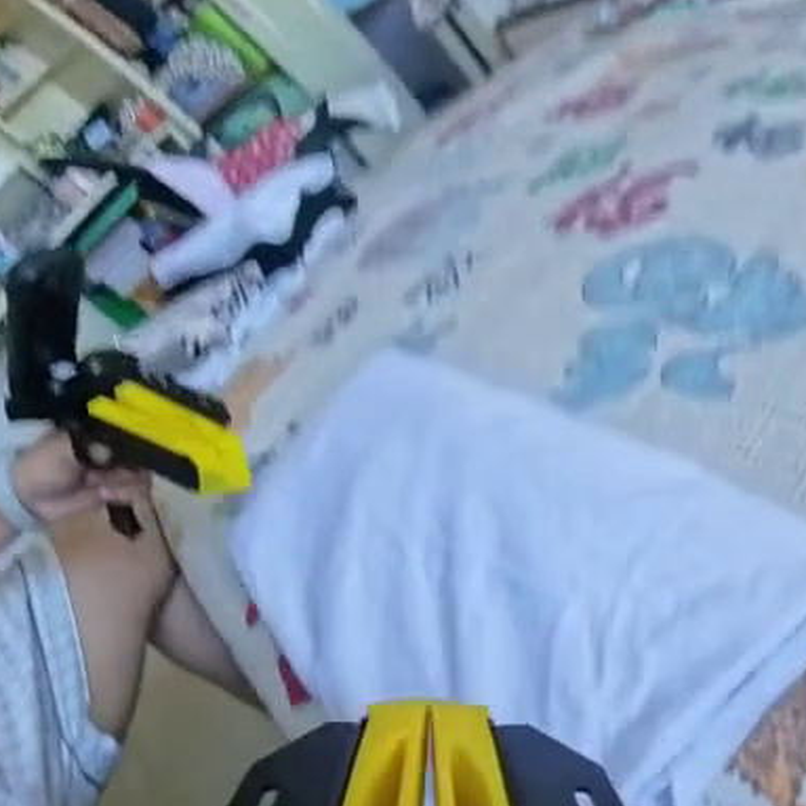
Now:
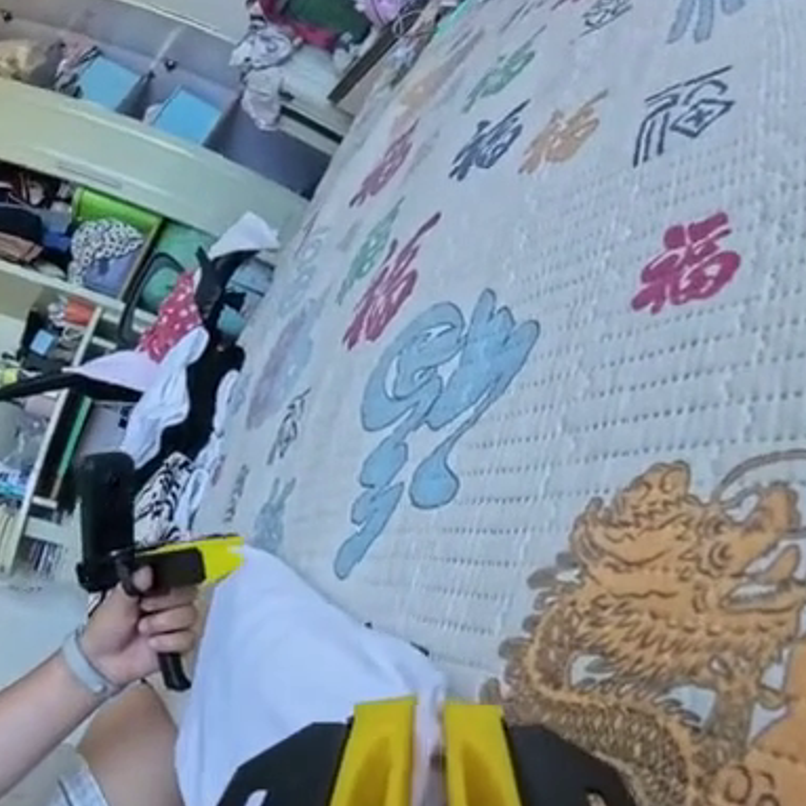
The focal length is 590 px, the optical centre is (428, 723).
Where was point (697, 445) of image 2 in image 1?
out of view
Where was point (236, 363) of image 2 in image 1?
[344, 209]
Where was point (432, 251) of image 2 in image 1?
[688, 192]
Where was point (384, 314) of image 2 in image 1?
[616, 219]
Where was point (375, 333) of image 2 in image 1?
[602, 231]
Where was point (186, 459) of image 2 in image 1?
[262, 278]
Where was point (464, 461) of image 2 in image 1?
[740, 372]
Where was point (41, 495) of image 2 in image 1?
hidden
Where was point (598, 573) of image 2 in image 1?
out of view
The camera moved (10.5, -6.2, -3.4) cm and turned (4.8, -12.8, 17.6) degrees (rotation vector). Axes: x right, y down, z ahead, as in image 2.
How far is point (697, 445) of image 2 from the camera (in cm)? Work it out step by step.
Same point in image 1: out of view, so can't triangulate
Depth ≈ 12.9 cm
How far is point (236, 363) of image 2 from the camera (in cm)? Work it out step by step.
Same point in image 1: (344, 209)
Lens distortion: too large to triangulate
Depth ≈ 65.6 cm
